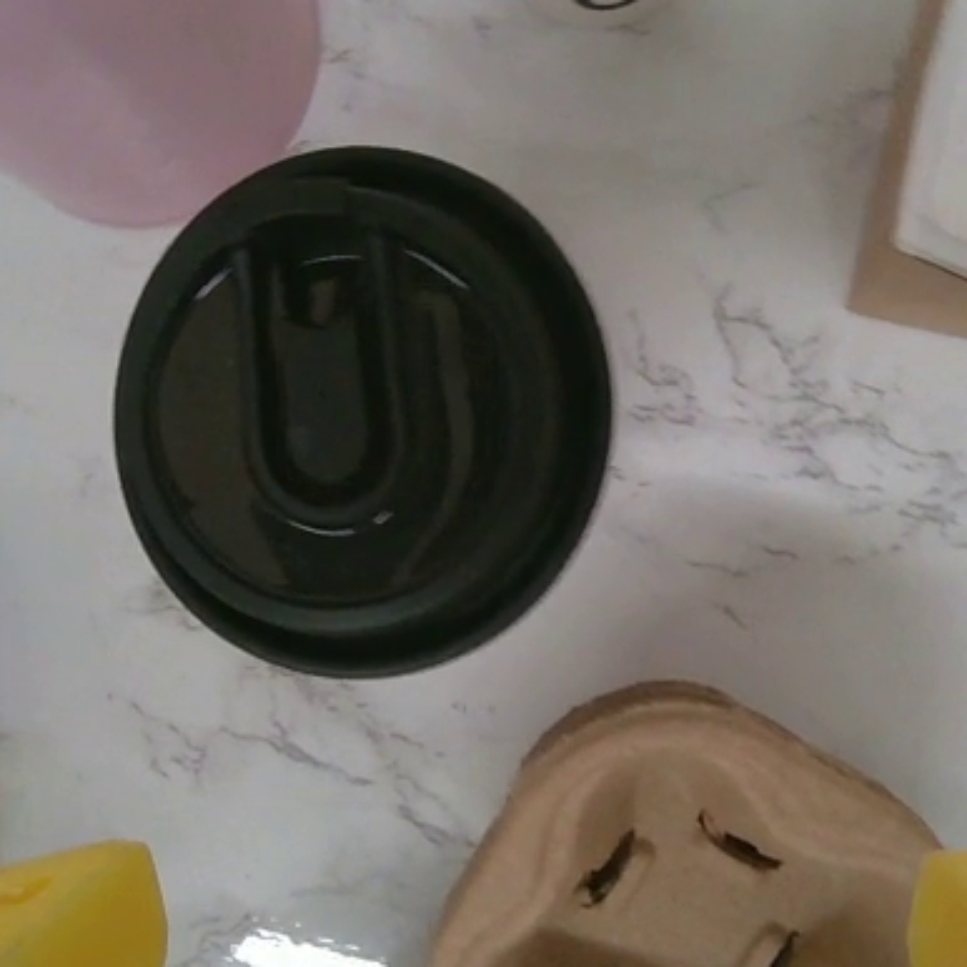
In this frame rotated by 180 degrees, is the round black lid to the right or left of the carrier?
right

At a constant speed, which of the carrier or the round black lid would the camera reach sooner if heading straight for it?
the round black lid

If the robot finishes with the round black lid and moves on to the carrier, is its sideways motion in the image to the left or right?
right

In a nearest-first ordering of the carrier and the round black lid by distance from the camera, would placing the round black lid second be correct or wrong?
wrong

